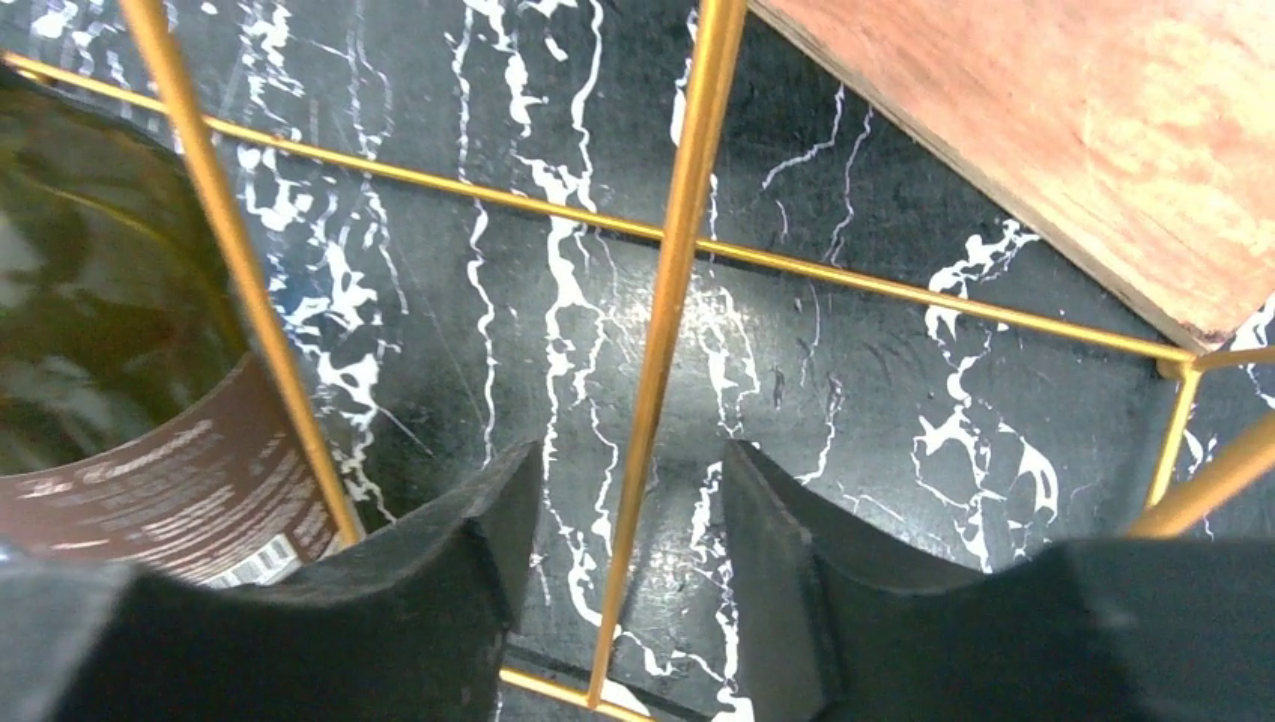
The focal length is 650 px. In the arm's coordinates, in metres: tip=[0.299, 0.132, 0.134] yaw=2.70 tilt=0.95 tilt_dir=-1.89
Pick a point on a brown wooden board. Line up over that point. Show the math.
Brown wooden board: at (1090, 104)
Where the gripper would land: (663, 430)
Offset right in the image ≈ 0.158 m
Offset up in the image ≈ 0.118 m
Image right, in the arm's axes = (cos(yaw), sin(yaw)) = (cos(2.70), sin(2.70)) = (-0.904, 0.427)
Image up, in the arm's axes = (-sin(yaw), cos(yaw)) = (-0.427, -0.904)
Move = offset right × image right + offset up × image up = 0.158 × (-0.904, 0.427) + 0.118 × (-0.427, -0.904) = (-0.193, -0.039) m
Target = tip + move = (0.299, 0.132) + (-0.193, -0.039) = (0.106, 0.093) m
Distance to move = √((-0.193)² + (-0.039)²) = 0.197 m
Lined up before the move (within 0.02 m)? 0.197 ≥ 0.02, so no
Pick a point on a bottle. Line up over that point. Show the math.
Bottle: at (157, 474)
Where the gripper would land: (663, 430)
Offset right in the image ≈ -0.088 m
Offset up in the image ≈ -0.005 m
Image right, in the arm's axes = (cos(yaw), sin(yaw)) = (cos(2.70), sin(2.70)) = (-0.904, 0.427)
Image up, in the arm's axes = (-sin(yaw), cos(yaw)) = (-0.427, -0.904)
Move = offset right × image right + offset up × image up = -0.088 × (-0.904, 0.427) + (-0.005) × (-0.427, -0.904) = (0.082, -0.033) m
Target = tip + move = (0.299, 0.132) + (0.082, -0.033) = (0.381, 0.099) m
Distance to move = √(0.082² + (-0.033)²) = 0.088 m
Lined up before the move (within 0.02 m)? 0.088 ≥ 0.02, so no
